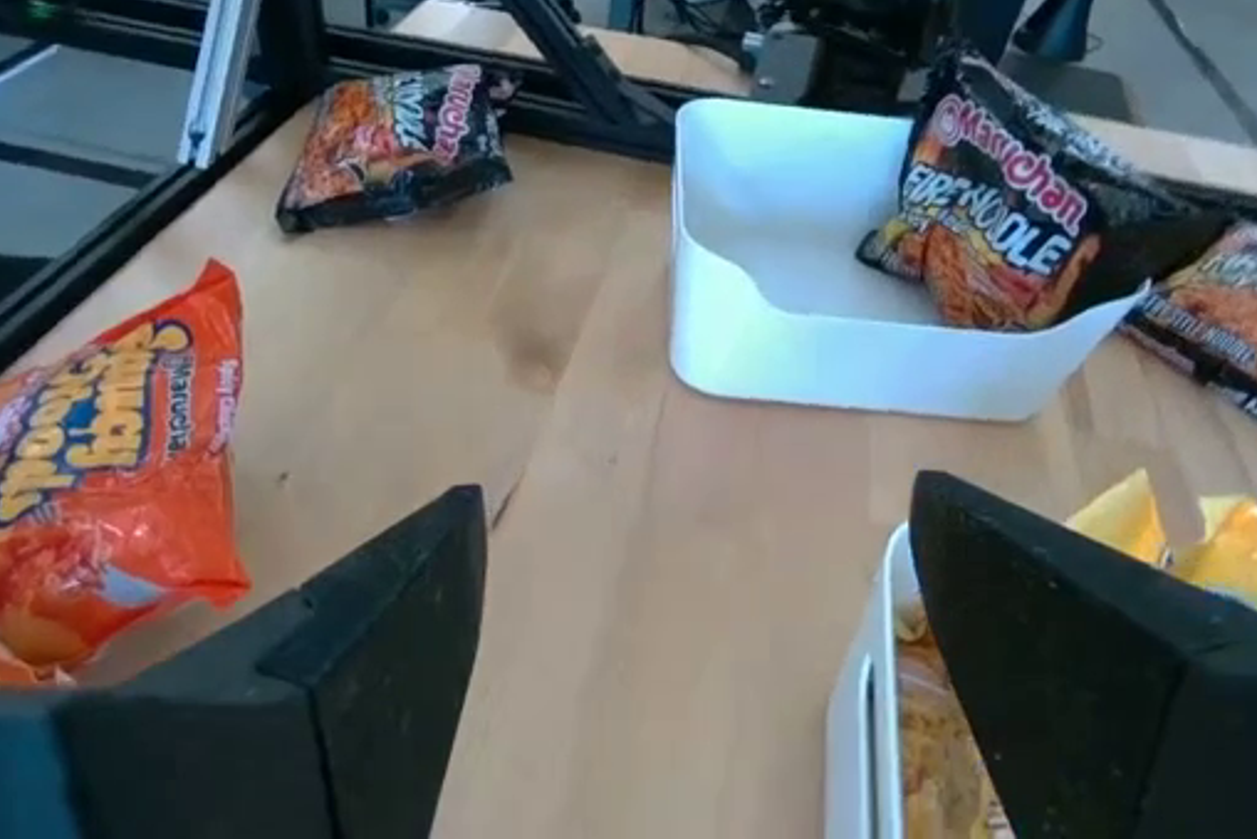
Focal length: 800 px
1. How far do you reckon the white tray at (x=800, y=330) is from the black Maruchan noodle packet at (x=399, y=157) (centimetres)?
23.4 centimeters
2. Could you check which is nearer to the camera, the black Maruchan noodle packet at (x=399, y=157) or the white tray at (x=800, y=330)?
the white tray
3. What does the black Maruchan noodle packet at (x=399, y=157) measure across (centimetres)?
11.3 centimeters
